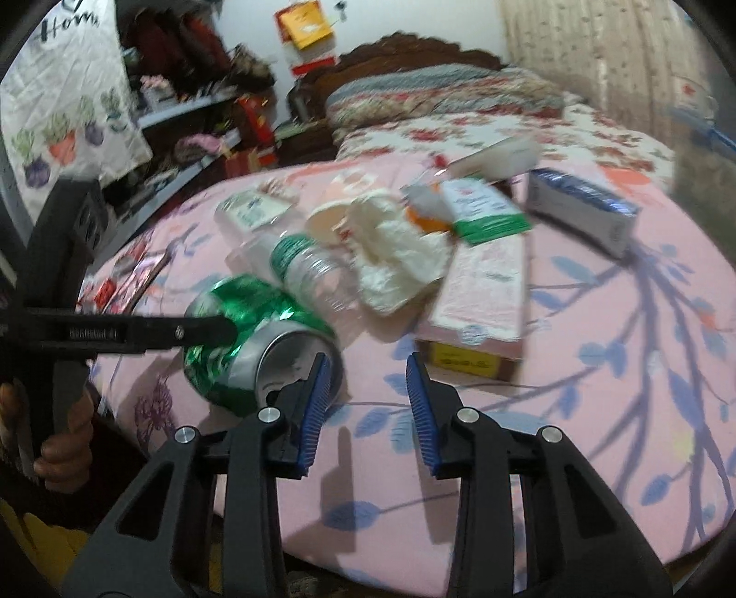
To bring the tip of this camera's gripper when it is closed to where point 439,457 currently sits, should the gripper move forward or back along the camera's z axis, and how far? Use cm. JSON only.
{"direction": "back", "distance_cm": 6.4}

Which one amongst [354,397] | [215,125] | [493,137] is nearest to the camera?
[354,397]

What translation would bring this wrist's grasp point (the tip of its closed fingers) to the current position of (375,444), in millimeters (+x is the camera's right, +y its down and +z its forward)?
(2, 42, 5)

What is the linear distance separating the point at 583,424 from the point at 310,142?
2018 mm

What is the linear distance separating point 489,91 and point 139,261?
174.4 cm

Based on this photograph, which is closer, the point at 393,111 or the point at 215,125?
the point at 393,111

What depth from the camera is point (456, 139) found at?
2.655ft

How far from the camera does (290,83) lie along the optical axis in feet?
5.812

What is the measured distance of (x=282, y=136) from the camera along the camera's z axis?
169.2cm

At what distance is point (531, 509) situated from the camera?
51 mm

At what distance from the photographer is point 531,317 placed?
6.69 inches

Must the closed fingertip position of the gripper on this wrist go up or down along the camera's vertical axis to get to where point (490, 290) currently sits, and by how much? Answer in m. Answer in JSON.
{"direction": "up", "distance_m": 0.039}

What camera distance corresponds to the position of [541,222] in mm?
247

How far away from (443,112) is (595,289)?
4.578 ft

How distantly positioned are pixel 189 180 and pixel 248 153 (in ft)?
1.456

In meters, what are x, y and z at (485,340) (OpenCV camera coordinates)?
(0.061, 0.023, 0.138)

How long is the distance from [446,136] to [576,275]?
86.7 cm

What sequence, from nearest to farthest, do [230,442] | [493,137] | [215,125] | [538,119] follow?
[230,442] < [493,137] < [538,119] < [215,125]

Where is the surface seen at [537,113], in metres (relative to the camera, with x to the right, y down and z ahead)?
(0.882, -0.954, 1.055)

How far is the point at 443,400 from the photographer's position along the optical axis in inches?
3.45

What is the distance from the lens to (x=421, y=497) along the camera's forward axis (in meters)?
0.110

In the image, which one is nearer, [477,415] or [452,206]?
[477,415]

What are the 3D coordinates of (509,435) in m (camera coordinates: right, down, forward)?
(0.042, 0.042, 0.070)

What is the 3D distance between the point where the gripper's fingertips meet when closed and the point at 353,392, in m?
0.037

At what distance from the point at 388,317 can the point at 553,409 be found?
124mm

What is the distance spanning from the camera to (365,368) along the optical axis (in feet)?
0.557

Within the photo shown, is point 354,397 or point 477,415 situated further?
point 354,397
